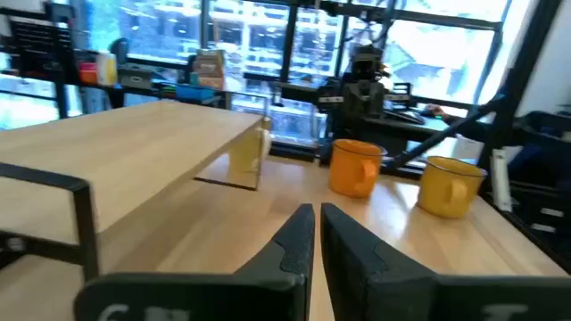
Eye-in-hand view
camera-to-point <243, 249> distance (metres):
0.386
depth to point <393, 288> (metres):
0.048
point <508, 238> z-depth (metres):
0.513
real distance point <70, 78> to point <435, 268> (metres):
3.160
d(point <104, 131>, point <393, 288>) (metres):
0.337
